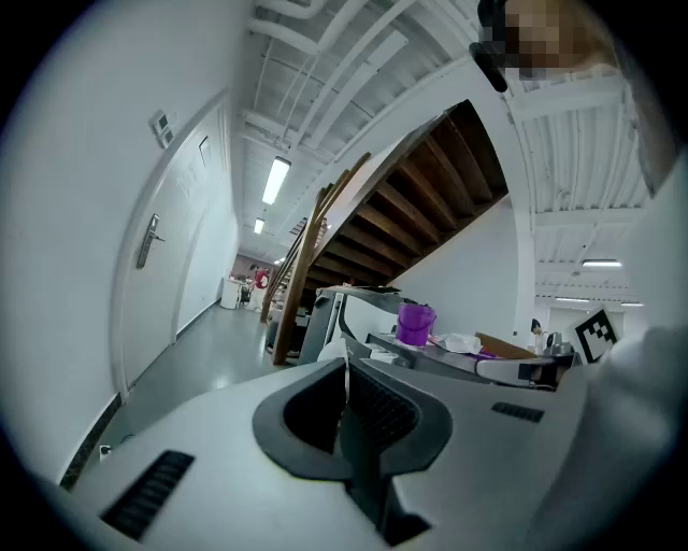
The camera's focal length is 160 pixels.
farther item, pixel [357, 235] vs pixel [353, 251]:
pixel [353, 251]
pixel [255, 188] vs pixel [267, 139] farther:
pixel [255, 188]
depth reading for pixel [455, 241] (feet):
6
Distance (pixel [353, 251], pixel [421, 244]) (feet):
3
depth of pixel [421, 244] (feet):
7
pixel [455, 241] distance from pixel [267, 139] (feet):
8
point-to-point distance pixel [255, 188]–pixel [339, 304] (feet):
10
depth of pixel [339, 304] (feet):
4
